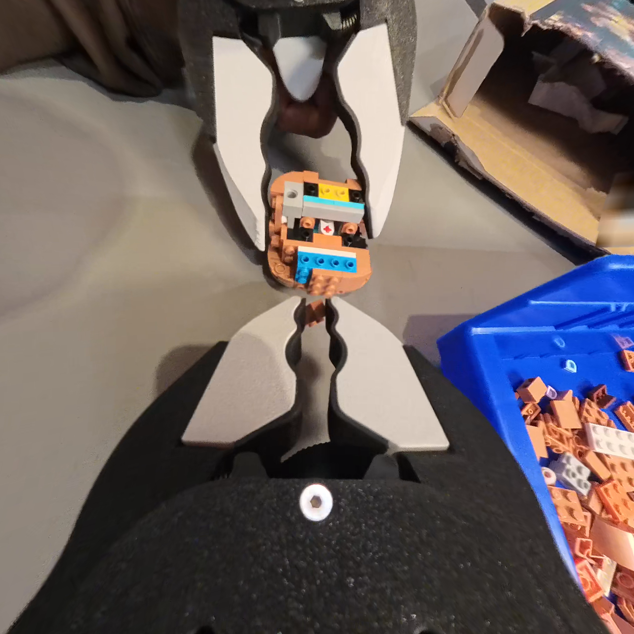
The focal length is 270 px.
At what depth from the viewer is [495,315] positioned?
11.9 centimetres

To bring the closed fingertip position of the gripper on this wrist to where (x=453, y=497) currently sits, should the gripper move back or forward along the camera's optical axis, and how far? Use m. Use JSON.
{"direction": "back", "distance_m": 0.090}

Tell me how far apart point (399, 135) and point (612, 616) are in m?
0.267

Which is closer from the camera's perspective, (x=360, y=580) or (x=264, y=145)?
(x=360, y=580)

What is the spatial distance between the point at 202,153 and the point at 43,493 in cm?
22.1

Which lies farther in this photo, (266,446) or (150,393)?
(150,393)

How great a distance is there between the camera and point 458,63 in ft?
0.882

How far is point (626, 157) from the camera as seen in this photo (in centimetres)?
32.7

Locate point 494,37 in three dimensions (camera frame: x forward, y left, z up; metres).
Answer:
(0.231, -0.155, 0.244)

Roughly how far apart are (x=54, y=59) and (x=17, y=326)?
221 mm

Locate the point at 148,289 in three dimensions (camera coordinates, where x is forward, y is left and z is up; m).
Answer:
(0.156, 0.099, 0.016)

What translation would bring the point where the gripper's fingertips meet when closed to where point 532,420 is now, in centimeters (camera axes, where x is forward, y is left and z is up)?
(2.6, -13.8, -7.5)

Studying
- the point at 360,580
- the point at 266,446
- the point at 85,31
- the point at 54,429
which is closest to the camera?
the point at 360,580

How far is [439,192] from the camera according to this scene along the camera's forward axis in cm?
24.4

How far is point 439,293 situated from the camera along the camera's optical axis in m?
0.200

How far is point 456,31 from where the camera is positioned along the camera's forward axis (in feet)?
1.251

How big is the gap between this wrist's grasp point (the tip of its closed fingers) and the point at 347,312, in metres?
0.034

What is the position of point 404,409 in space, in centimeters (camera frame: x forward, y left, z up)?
(7.3, -2.4, -2.5)

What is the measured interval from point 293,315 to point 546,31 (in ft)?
1.693

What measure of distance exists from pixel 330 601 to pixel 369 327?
3.06 inches

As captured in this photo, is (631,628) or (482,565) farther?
(631,628)

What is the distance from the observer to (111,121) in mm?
196

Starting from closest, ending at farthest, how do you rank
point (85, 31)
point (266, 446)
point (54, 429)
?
point (266, 446), point (54, 429), point (85, 31)

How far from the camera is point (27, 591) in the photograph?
4.04 inches

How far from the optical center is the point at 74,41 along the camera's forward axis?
18.8cm

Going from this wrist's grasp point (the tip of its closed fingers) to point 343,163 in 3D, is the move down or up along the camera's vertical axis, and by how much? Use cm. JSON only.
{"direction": "up", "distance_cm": 12.4}
